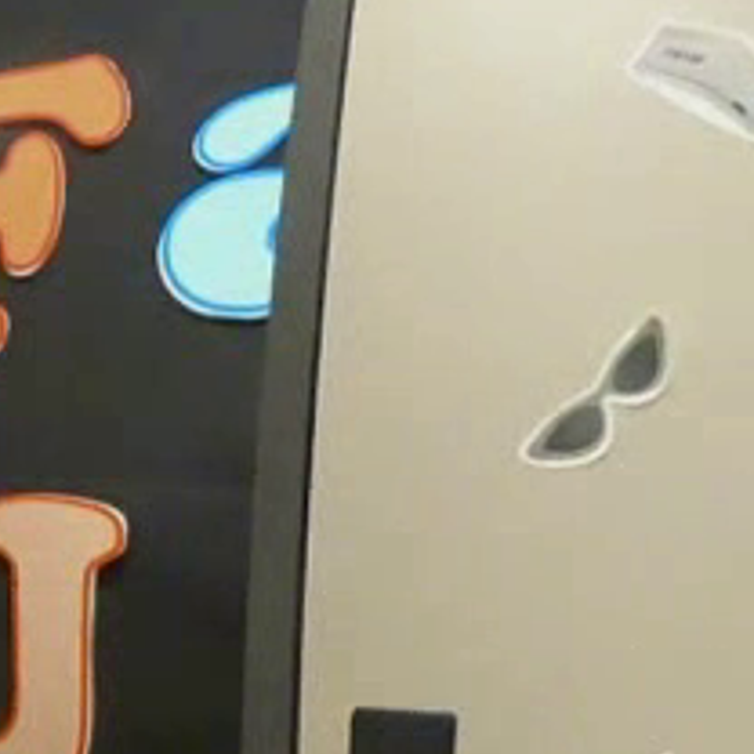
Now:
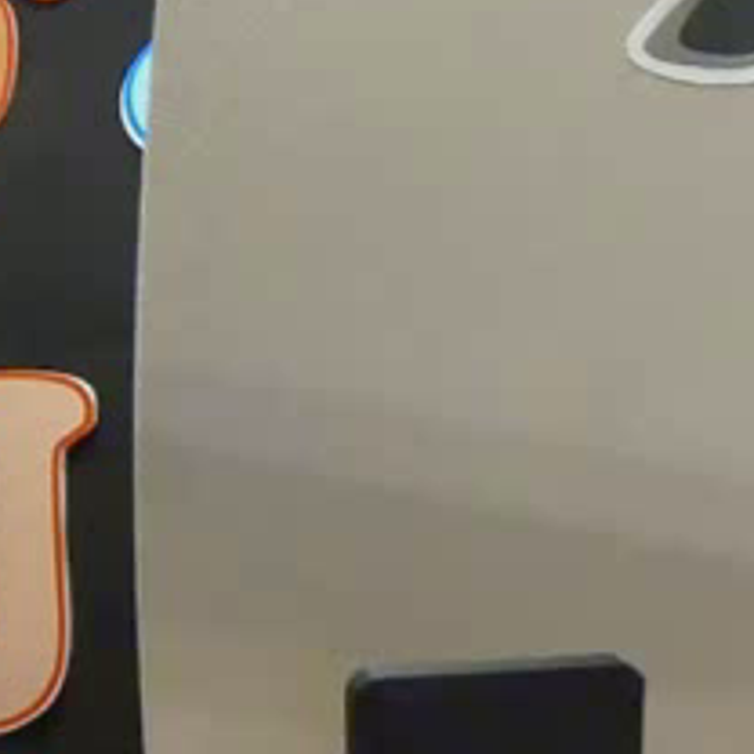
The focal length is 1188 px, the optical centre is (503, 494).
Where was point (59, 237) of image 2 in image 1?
[99, 376]
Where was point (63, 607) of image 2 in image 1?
[85, 711]
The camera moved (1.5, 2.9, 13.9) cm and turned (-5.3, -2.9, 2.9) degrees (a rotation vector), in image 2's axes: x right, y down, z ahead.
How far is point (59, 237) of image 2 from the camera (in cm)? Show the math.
In image 1: (99, 376)
Lens distortion: too large to triangulate
Depth by eye: about 72.7 cm
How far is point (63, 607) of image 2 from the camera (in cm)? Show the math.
In image 1: (85, 711)
Lens distortion: too large to triangulate
Depth by eye: about 73.6 cm
